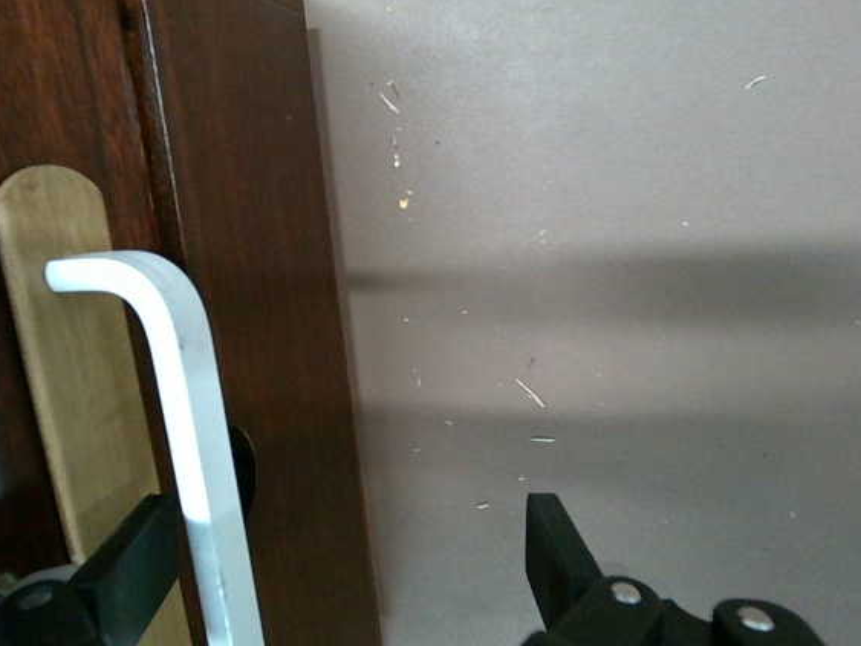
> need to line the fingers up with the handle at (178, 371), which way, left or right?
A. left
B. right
A.
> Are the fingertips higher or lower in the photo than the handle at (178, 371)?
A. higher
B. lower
B.
